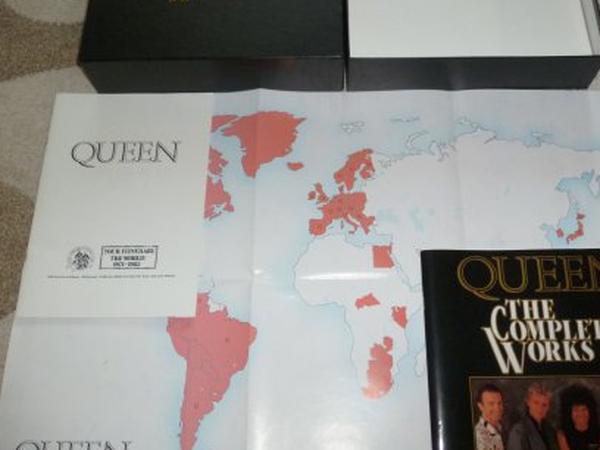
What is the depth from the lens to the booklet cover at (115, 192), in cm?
75.4
